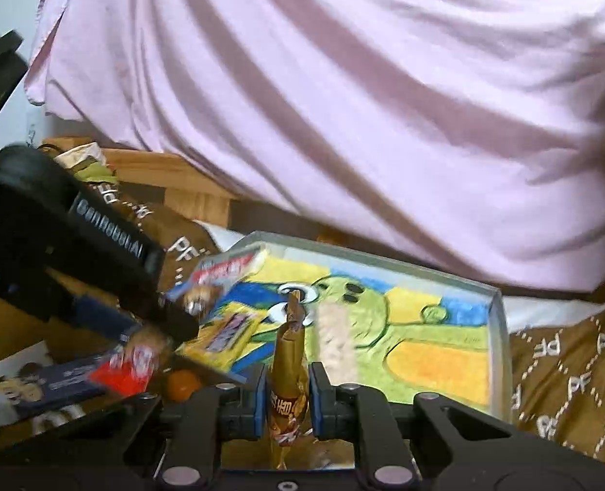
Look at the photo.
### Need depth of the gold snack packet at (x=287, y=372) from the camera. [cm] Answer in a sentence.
I'd say 12.4 centimeters.

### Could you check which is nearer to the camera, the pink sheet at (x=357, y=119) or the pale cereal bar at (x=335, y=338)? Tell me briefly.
The pale cereal bar, it seems.

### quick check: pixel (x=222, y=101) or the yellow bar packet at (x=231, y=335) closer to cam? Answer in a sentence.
The yellow bar packet at (x=231, y=335) is closer to the camera.

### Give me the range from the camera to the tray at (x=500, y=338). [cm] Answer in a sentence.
Its depth is about 35.6 centimeters.

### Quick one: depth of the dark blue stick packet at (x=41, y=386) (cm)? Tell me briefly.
Close to 22.4 centimeters.

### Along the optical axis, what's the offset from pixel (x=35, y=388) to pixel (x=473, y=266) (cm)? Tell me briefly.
Roughly 23.6 centimeters farther from the camera.

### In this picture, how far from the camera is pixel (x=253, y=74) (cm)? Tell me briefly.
Around 47.5 centimeters.

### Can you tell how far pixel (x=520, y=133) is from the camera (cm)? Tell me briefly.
44.5 centimeters from the camera.

